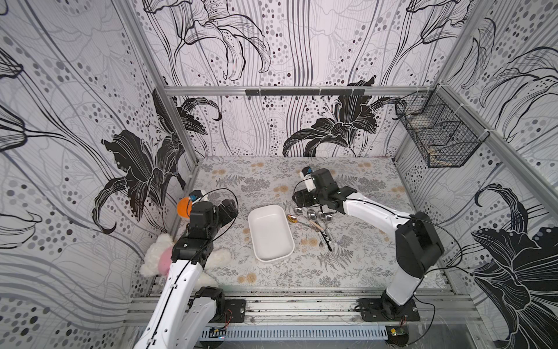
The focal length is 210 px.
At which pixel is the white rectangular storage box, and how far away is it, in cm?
(271, 233), 94.0 cm
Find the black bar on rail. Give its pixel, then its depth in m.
(248, 92), 0.924 m
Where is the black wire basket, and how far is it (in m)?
(439, 126), 0.911 m
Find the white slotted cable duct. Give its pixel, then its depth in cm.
(342, 331), 71.6 cm
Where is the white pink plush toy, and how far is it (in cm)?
(159, 256), 77.8 cm
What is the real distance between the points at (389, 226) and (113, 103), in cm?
89.2
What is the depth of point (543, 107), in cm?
56.3
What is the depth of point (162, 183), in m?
0.957
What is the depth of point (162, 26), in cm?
76.2
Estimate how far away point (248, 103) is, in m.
1.013
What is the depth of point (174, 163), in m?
1.071
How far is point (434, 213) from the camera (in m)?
0.969
